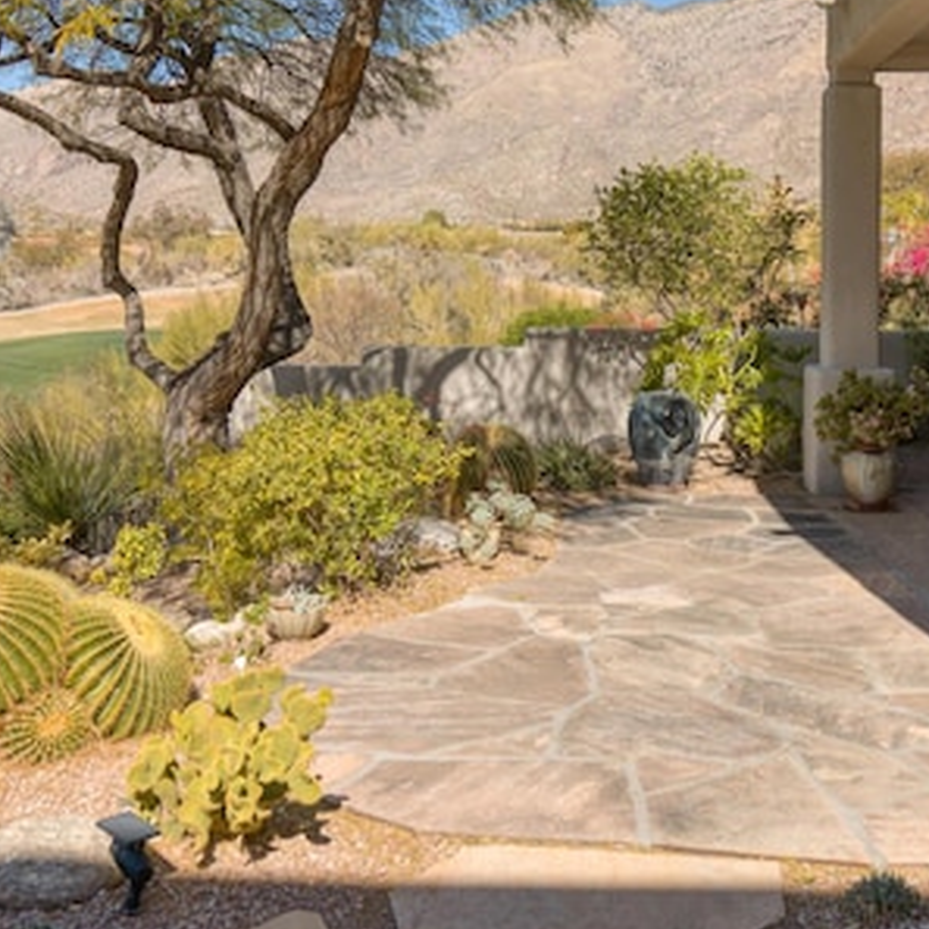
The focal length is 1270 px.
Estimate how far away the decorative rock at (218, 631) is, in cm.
586.7
